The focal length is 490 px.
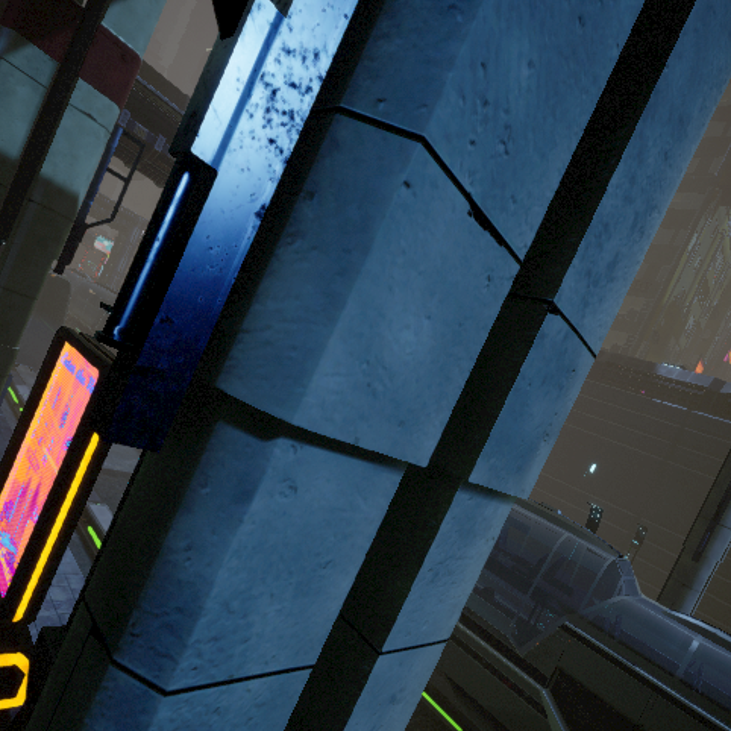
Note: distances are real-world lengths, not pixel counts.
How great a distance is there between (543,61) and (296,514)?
67.2 inches

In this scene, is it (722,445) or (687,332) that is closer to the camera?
(722,445)

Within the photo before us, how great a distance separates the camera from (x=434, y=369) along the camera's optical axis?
5.90 feet

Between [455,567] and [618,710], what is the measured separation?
9562mm

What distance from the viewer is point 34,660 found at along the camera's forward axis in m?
4.23

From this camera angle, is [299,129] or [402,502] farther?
[402,502]

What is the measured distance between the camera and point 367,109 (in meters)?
1.46

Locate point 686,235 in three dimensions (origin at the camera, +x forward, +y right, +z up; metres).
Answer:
(39.34, 24.09, 9.61)

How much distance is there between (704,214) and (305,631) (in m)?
47.6

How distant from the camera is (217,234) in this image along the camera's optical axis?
1405 millimetres

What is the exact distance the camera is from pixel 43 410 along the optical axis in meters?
7.36

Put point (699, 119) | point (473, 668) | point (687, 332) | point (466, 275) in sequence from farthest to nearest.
point (687, 332)
point (473, 668)
point (699, 119)
point (466, 275)

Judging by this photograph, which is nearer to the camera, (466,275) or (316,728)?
(466,275)

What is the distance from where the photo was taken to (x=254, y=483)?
56.5 inches

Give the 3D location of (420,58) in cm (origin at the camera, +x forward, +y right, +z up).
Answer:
(146, 15, 86)

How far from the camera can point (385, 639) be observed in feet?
7.40

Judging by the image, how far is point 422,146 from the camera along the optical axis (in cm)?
145

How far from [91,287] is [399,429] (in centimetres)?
4266

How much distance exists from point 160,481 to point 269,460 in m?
0.43

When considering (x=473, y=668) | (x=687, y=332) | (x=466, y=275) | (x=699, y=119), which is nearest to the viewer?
(x=466, y=275)

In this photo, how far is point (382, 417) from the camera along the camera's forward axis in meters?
1.67

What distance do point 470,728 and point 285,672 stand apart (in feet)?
39.4

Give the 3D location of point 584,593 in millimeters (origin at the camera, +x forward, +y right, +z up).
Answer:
(25606, 11525, -12128)
